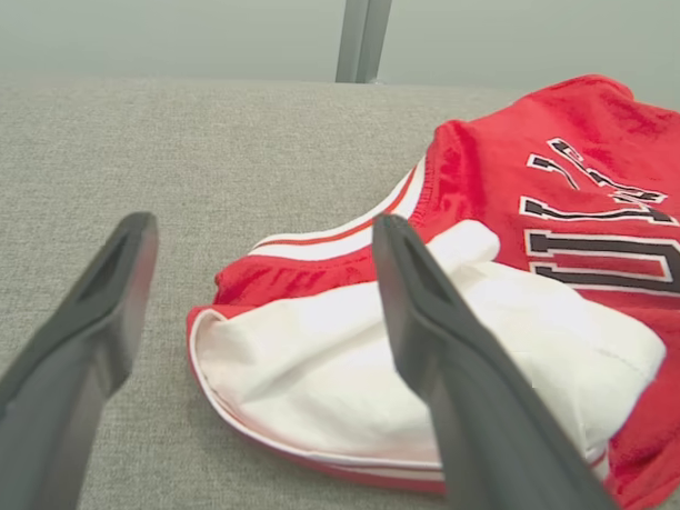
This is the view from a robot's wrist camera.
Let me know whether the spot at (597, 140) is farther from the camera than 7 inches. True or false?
True
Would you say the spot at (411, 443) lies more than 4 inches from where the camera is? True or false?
True
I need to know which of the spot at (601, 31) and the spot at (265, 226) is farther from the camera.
The spot at (601, 31)
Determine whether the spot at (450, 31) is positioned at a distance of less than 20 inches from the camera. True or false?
False
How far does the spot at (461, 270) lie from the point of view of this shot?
~8.8 inches
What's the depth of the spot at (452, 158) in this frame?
~11.6 inches
